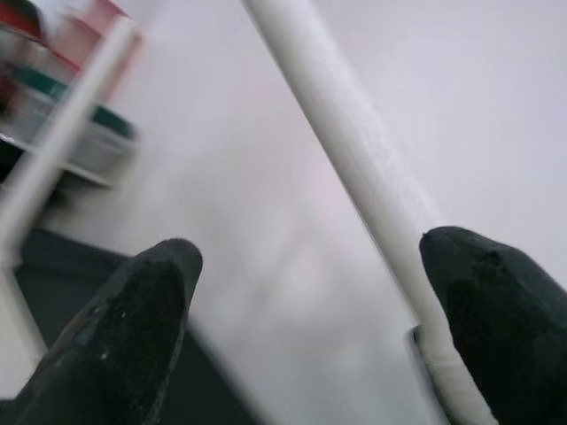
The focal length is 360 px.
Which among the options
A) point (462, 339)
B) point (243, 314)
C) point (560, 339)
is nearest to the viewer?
point (560, 339)

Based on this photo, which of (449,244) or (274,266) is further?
(274,266)

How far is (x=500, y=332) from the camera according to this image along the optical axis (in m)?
0.07

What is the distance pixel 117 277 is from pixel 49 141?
3.094 feet

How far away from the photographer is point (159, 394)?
0.225ft

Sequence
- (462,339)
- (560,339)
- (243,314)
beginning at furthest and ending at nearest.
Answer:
(243,314), (462,339), (560,339)

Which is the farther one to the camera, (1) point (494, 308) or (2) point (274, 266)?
(2) point (274, 266)

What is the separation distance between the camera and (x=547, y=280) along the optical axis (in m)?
0.07

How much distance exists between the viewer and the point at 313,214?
0.82 meters

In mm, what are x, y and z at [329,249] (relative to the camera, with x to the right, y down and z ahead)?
(99, 72, 781)

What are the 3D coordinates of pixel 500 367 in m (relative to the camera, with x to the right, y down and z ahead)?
(0.040, 0.028, 0.066)

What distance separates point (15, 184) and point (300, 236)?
65.2 centimetres

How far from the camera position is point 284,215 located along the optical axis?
0.85 metres

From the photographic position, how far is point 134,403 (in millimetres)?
62

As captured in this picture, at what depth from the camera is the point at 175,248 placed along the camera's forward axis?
0.292ft

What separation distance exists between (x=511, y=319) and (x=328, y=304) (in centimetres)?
71.2

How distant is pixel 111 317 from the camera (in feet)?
0.20

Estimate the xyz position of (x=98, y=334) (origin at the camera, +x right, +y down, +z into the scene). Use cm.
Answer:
(-3.1, 2.0, 5.9)

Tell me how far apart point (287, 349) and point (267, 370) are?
0.06 meters

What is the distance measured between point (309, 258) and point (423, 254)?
69.9 centimetres

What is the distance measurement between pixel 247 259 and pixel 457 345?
798 mm

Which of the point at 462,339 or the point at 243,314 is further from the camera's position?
the point at 243,314

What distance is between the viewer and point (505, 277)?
0.219 ft
